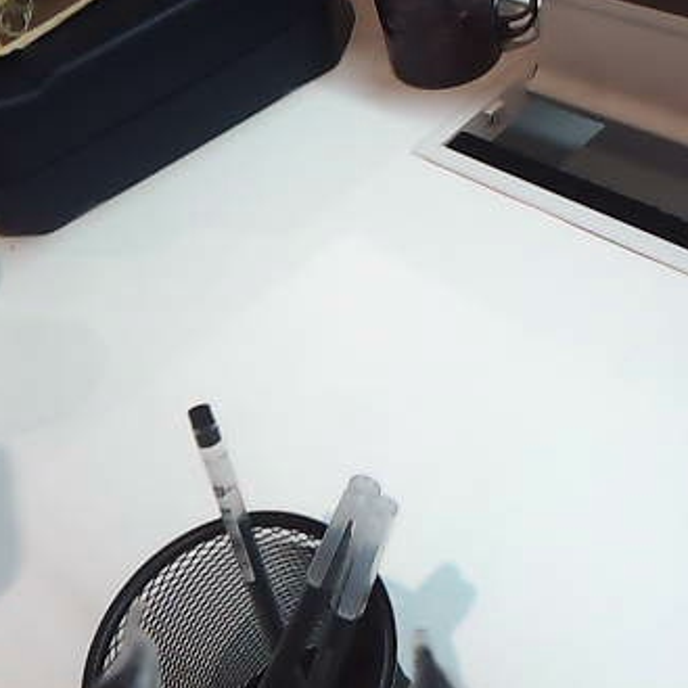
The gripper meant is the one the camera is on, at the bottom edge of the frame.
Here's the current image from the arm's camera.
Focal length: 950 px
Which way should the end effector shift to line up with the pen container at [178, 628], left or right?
left
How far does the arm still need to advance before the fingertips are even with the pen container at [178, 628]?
139 mm
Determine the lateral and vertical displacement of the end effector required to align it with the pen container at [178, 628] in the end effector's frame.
54 mm left, then 167 mm down
